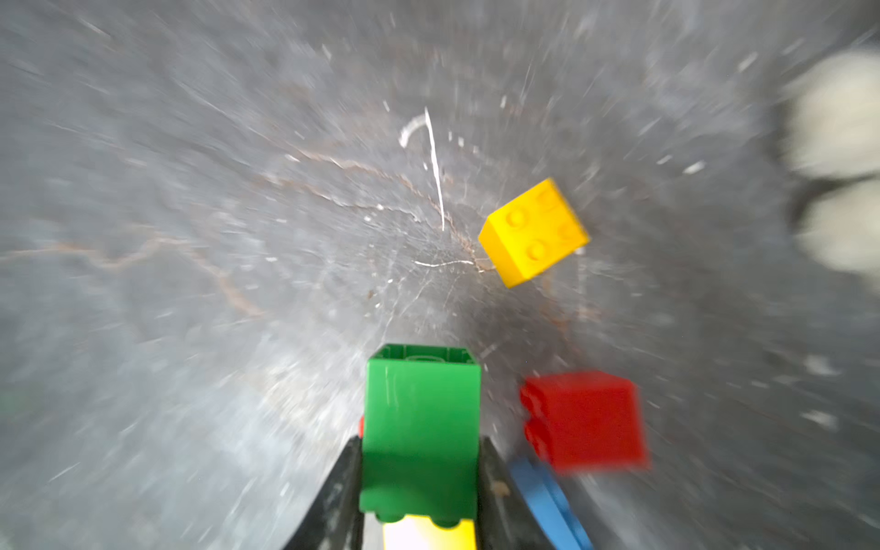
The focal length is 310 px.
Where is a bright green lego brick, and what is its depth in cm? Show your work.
Pixel: (423, 381)
Edge pixels: (363, 432), (478, 437)
Apparent span = √((478 - 363)² + (437 - 432)²) = 115 px
Real span ≈ 3.1 cm
Depth = focal length × real span / apparent span = 310 × 3.1 / 115 = 8.4 cm
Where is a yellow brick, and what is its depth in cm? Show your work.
Pixel: (533, 232)
Edge pixels: (510, 202), (550, 266)
Apparent span = √((550 - 510)² + (266 - 202)²) = 75 px
Real span ≈ 3.1 cm
Depth = focal length × real span / apparent span = 310 × 3.1 / 75 = 12.8 cm
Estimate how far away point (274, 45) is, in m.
0.196
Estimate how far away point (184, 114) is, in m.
0.195
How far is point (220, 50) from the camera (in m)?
0.199
